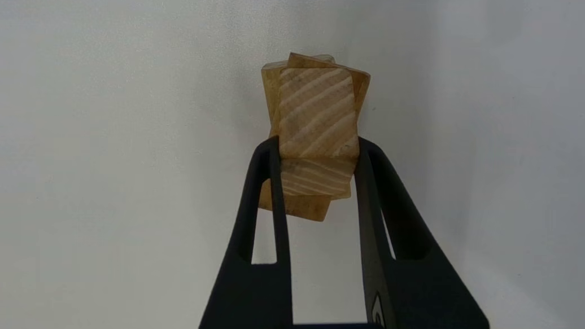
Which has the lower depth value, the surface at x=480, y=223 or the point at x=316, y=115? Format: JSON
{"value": "point at x=316, y=115"}
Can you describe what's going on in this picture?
Two black gripper fingers reach in from the bottom of the view, one on each side of a light wooden block. More flat wooden pieces stick out at different angles from beneath it, as if stacked. Everything sits against a plain, pale surface.
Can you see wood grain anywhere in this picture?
Yes, on the top block.
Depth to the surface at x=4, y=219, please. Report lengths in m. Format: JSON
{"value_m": 0.194}
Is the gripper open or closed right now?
It is partly open, with its fingers on either side of a wooden block.
